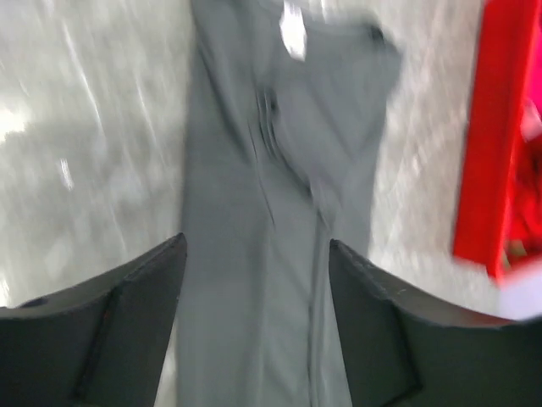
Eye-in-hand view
Vertical direction in the photo, the grey cloth near (284, 131) to the small white neck tag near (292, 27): up.
Direction to move the gripper sideways, toward the grey cloth near (284, 131): right.
To avoid the small white neck tag, the gripper should sidestep left.
